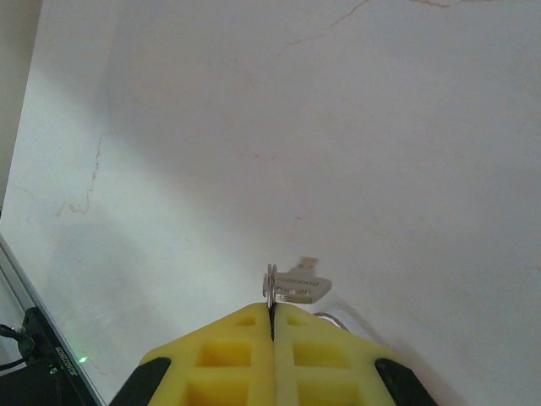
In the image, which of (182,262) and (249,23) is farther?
(182,262)

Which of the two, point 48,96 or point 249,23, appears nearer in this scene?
point 249,23

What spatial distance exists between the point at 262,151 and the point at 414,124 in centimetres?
9.4

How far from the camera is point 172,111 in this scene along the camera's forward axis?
26.7 cm

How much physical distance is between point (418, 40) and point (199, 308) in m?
0.226

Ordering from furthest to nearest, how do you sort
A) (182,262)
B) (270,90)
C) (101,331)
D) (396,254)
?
(101,331)
(182,262)
(270,90)
(396,254)

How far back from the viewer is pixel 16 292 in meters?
0.452

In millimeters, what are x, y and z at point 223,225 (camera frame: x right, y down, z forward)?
(-32, 16, 239)

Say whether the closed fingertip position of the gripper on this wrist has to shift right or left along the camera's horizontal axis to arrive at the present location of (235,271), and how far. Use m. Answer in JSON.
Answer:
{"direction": "left", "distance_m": 0.025}

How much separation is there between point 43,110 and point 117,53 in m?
0.161

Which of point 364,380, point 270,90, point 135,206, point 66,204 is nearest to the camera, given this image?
point 364,380

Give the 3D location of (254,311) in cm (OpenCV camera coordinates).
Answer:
(-0.4, 2.8, 8.5)

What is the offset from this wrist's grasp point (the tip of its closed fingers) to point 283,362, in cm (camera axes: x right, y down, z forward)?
(0.1, -0.3, -3.1)

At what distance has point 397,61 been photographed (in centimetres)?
17.0

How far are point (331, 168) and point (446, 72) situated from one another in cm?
7.3

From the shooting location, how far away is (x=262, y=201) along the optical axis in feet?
0.720

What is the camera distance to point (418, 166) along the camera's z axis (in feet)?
0.544

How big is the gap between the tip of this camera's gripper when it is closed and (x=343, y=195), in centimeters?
10.9

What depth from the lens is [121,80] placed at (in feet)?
1.004

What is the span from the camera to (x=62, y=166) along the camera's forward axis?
374 mm

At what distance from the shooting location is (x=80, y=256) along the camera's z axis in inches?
13.97

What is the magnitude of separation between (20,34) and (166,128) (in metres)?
0.323

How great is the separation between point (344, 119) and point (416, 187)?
0.178 ft

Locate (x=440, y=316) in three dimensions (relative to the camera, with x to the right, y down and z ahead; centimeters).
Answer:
(8.4, 5.6, 16.1)

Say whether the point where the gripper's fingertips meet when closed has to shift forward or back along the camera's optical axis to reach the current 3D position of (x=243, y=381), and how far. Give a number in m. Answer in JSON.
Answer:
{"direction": "back", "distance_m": 0.036}

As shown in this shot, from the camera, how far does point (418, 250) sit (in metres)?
0.167

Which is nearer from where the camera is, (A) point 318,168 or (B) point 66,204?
(A) point 318,168
